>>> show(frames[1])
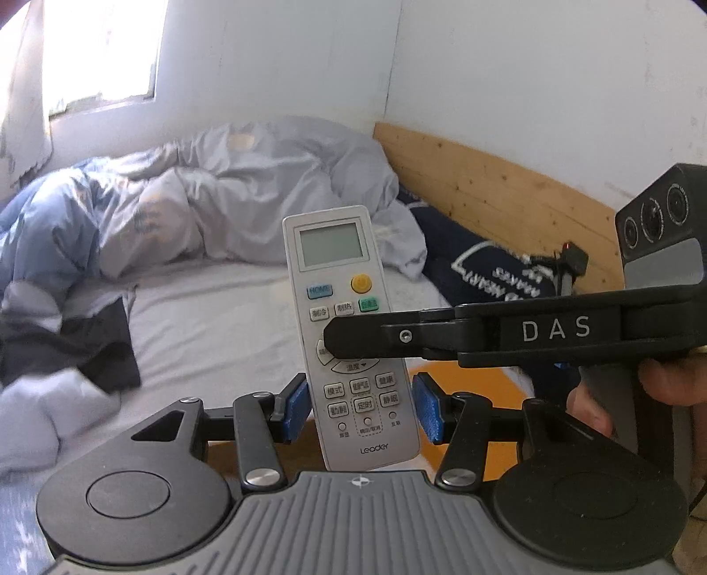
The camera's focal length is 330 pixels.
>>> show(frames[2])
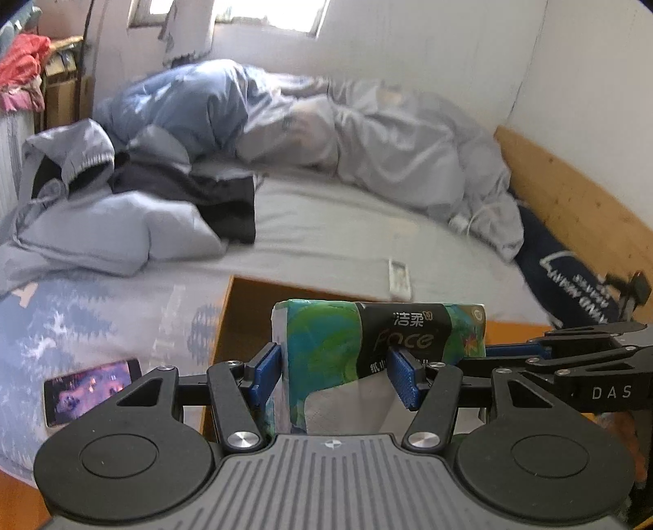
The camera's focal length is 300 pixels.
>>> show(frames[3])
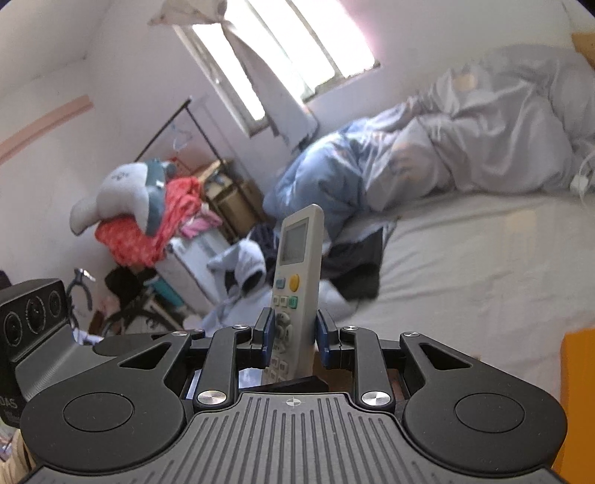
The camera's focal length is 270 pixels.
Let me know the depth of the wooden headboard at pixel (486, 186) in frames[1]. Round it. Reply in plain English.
The depth is 110 cm.
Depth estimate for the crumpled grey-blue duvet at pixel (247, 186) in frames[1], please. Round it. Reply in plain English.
Roughly 91 cm from the viewpoint.
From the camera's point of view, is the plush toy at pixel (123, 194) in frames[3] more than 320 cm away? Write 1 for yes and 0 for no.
0
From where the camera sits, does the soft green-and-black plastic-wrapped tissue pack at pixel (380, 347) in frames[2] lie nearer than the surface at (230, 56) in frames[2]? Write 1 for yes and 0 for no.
1
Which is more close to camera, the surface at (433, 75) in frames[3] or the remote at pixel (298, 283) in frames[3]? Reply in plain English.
The remote at pixel (298, 283) in frames[3] is closer to the camera.
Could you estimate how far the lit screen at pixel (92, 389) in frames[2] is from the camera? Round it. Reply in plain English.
I'd estimate 26 cm.
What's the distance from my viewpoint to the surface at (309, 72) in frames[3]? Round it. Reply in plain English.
Depth: 131 cm.
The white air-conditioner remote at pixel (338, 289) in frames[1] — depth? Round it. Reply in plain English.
About 12 cm from the camera.
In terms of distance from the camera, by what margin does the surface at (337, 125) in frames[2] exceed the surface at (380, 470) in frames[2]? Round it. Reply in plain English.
88 cm.
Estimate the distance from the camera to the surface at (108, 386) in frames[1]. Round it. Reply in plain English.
Its depth is about 43 cm.
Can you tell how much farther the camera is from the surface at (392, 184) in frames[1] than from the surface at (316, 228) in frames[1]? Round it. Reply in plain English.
By about 105 cm.
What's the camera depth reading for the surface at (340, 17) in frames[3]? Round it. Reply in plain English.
Its depth is about 103 cm.
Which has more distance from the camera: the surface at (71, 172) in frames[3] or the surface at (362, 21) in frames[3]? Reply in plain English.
The surface at (71, 172) in frames[3], I'd say.
